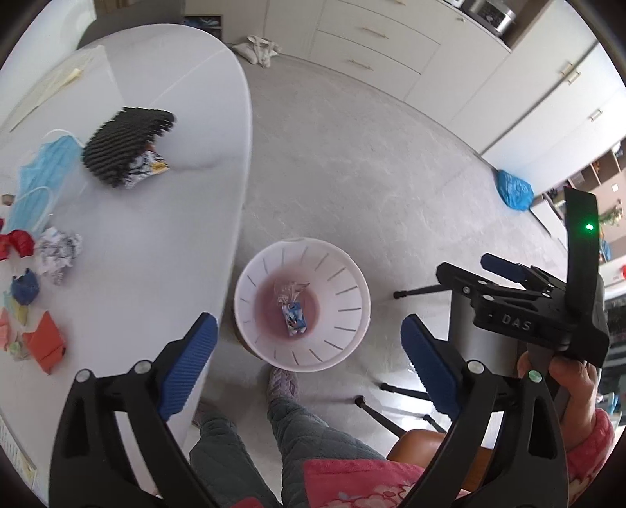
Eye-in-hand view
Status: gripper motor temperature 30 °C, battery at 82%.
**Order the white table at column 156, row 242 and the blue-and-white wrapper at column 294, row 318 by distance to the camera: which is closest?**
the white table

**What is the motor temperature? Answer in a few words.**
30 °C

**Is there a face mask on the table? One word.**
Yes

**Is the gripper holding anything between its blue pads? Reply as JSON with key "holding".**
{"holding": false}

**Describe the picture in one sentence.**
A hand-held gripper with blue pads is over a floor with a slotted bin, beside a white table holding a face mask and crumpled scraps, with white cabinets behind.

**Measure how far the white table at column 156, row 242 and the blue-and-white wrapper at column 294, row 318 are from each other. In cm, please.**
about 47.0cm

